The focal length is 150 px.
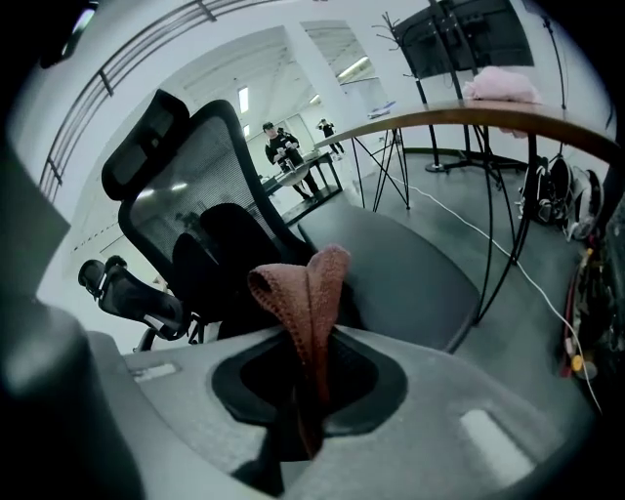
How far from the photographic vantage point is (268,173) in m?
5.21

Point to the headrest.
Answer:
[147,145]

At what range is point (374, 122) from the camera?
288 mm

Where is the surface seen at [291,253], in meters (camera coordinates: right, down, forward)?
(-0.067, 0.003, 0.423)

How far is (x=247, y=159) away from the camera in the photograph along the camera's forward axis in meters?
0.31

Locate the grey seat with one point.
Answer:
(392,264)

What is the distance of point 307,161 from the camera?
1.70m

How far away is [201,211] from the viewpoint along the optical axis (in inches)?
12.87

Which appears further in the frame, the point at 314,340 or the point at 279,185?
the point at 279,185

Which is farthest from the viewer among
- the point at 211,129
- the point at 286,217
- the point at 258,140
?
the point at 258,140

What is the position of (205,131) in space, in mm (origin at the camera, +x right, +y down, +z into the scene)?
(-279, -310, 262)

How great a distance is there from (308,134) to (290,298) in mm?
6947

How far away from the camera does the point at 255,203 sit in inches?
13.82

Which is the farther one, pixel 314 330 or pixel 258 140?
pixel 258 140

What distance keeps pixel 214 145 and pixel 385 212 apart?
123.8 centimetres

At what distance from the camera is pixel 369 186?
162.9 cm

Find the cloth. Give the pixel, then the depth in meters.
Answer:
[305, 294], 0.086 meters

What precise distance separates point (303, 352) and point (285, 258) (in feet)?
1.19

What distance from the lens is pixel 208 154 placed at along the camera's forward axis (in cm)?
28.8

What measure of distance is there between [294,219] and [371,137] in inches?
73.43
